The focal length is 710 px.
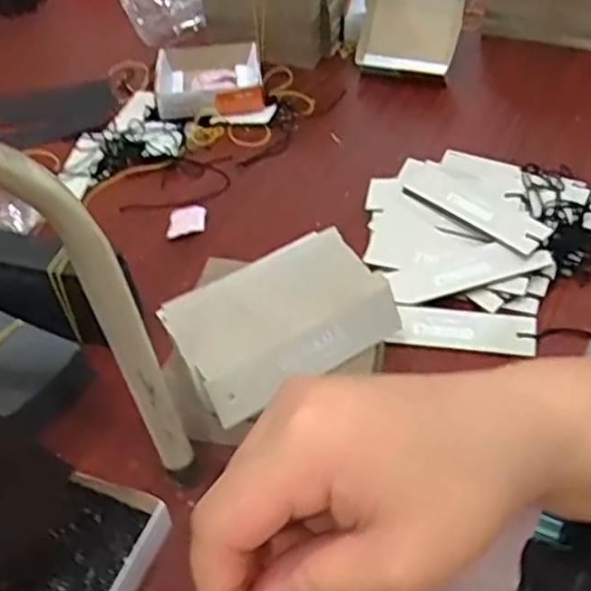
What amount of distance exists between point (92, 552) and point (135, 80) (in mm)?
582

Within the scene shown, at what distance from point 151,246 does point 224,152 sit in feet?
0.489

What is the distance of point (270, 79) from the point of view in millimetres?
838

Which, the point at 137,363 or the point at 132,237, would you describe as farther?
the point at 132,237

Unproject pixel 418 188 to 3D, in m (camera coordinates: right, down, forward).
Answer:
(0.103, -0.089, 0.601)

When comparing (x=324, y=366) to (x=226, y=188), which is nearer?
(x=324, y=366)

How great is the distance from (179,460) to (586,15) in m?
0.671

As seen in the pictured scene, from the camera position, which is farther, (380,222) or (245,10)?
(245,10)

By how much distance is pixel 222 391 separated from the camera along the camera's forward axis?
1.316ft

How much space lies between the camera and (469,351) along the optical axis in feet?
1.693

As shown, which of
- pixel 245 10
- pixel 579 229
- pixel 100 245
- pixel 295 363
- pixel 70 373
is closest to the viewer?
pixel 100 245

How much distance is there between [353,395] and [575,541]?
0.126 meters

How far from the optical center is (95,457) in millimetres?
469

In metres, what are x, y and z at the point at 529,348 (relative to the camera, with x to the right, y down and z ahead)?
(0.171, 0.039, 0.514)

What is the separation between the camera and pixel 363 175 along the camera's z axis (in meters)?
0.654

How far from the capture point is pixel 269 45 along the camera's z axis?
829 mm

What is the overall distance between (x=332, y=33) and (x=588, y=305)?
471 millimetres

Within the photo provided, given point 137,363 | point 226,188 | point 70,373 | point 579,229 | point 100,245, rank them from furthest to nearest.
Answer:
point 226,188 > point 579,229 > point 70,373 > point 137,363 > point 100,245

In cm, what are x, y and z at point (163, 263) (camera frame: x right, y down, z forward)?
(-11.1, -2.7, 60.4)

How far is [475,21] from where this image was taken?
0.885 metres

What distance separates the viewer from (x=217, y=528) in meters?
0.202

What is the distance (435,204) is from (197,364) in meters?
0.275

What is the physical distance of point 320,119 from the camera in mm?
773
